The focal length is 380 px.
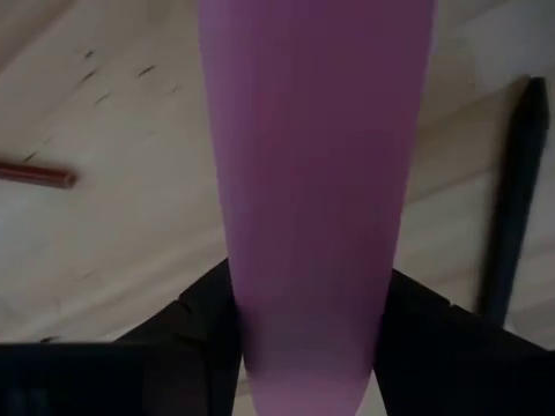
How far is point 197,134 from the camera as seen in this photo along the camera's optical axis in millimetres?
129

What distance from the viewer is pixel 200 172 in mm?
136

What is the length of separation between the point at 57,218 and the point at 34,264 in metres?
0.032

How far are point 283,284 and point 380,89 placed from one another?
0.038 m

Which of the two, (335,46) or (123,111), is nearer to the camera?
(335,46)

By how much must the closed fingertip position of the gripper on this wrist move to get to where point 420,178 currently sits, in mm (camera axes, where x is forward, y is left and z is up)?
(20, -40, 30)

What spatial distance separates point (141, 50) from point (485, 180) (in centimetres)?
12.0

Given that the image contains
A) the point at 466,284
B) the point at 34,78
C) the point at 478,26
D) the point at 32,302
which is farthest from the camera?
the point at 32,302

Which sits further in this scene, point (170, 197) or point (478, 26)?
point (170, 197)

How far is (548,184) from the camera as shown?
4.93 inches

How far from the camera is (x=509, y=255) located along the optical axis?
138 mm

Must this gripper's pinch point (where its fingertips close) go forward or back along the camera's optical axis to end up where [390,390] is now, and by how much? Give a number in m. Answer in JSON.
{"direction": "back", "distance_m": 0.027}

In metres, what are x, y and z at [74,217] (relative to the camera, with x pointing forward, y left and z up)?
(0.152, 0.084, -0.004)

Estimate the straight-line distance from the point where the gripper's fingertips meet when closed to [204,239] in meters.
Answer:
0.058

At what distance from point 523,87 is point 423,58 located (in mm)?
86

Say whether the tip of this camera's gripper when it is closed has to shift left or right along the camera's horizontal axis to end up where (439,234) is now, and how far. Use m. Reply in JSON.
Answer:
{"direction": "right", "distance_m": 0.051}

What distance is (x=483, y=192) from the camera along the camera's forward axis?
12.9 cm

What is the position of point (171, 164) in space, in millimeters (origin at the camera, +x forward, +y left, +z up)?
(136, 39, 16)

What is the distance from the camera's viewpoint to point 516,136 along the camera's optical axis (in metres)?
0.117

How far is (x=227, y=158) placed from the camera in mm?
56

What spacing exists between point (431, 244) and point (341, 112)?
0.108 metres

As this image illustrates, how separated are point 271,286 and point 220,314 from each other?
0.011 metres

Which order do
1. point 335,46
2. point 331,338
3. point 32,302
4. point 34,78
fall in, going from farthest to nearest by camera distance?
point 32,302, point 34,78, point 331,338, point 335,46

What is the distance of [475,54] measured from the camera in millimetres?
108

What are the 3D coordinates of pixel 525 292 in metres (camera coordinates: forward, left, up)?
(0.148, -0.099, -0.034)

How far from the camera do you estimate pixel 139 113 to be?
5.02 inches
